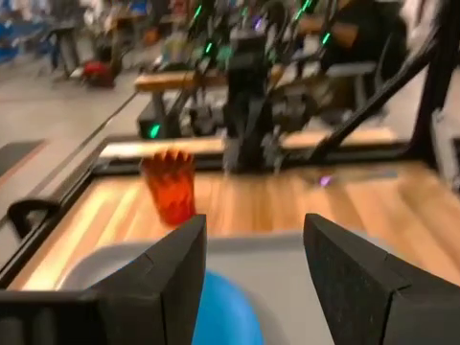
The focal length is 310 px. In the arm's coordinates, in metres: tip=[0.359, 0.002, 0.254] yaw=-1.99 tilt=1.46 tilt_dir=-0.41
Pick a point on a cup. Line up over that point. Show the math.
Cup: pixel (168, 168)
Where the gripper would land: below the picture
Error right in the picture ≈ -0.135 m
Error up in the picture ≈ 0.392 m
Picture right, in the arm's axes = (cos(yaw), sin(yaw)) = (cos(-1.99), sin(-1.99)) = (-0.407, -0.913)
Picture up, in the arm's axes = (-sin(yaw), cos(yaw)) = (0.913, -0.407)
Move = error right · picture right + error up · picture up = -0.135 · (-0.407, -0.913) + 0.392 · (0.913, -0.407) = (0.413, -0.036) m
Goal = tip + move = (0.359, 0.002) + (0.413, -0.036) = (0.772, -0.034) m
Distance to move = √(0.413² + (-0.036)²) = 0.415 m
Lined up before moving (within 0.02 m)? 0.415 ≥ 0.02, so no
